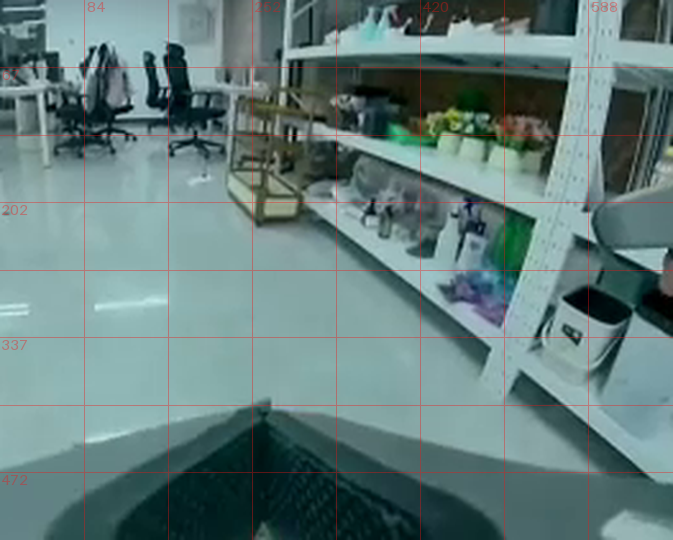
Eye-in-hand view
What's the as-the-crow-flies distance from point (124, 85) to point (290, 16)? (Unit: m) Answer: approx. 2.24m
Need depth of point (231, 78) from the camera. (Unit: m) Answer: approx. 5.06m
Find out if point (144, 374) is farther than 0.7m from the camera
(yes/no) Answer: yes
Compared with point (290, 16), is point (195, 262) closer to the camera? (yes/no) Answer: yes
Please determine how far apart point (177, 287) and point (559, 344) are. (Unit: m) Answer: approx. 1.32m
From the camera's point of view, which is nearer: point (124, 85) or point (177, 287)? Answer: point (177, 287)
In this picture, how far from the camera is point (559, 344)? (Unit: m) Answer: approx. 0.99m
